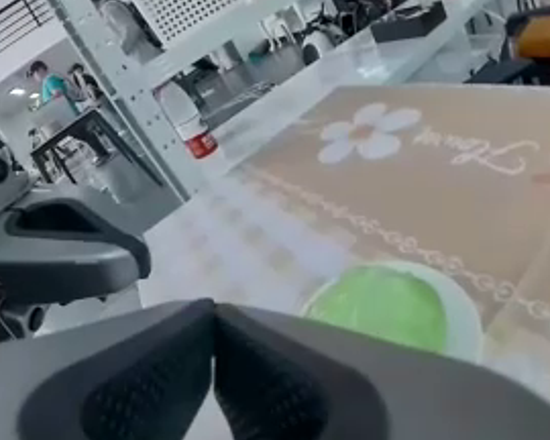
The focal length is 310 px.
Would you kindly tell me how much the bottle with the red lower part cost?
I'm sorry, but the price of the bottle can't be told from this photo.

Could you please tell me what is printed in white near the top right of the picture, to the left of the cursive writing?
A white flower

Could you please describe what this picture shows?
A dark gripper is in front of a table with a brown and white covering and a round green item in something white, with a bottle, shelving and people in the background.

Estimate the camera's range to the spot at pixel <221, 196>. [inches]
About 22.2 inches.

